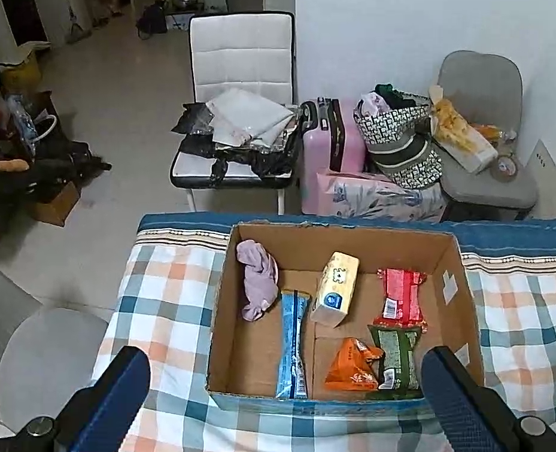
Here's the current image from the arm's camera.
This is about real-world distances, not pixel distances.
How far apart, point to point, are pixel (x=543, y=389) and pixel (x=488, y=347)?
12.4 cm
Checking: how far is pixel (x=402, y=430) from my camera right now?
40.0 cm
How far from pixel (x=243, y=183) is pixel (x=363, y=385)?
85.6 cm
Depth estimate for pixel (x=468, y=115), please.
123.7 cm
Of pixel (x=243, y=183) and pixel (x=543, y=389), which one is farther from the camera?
pixel (x=243, y=183)
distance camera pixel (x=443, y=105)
119.1 cm
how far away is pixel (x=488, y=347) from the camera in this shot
47.8 cm
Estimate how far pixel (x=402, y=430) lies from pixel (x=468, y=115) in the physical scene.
122.7 cm
